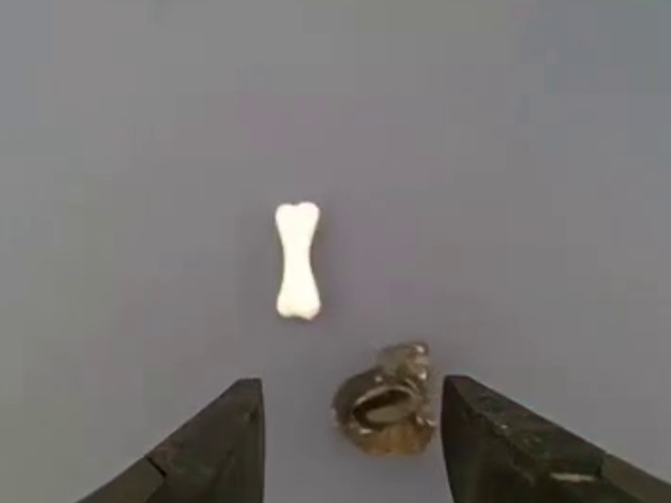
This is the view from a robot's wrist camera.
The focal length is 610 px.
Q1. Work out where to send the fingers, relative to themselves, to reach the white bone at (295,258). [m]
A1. The move is 0.010 m left, 0.020 m up and 0.032 m forward.

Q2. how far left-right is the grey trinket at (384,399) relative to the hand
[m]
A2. 0.008 m right, approximately.

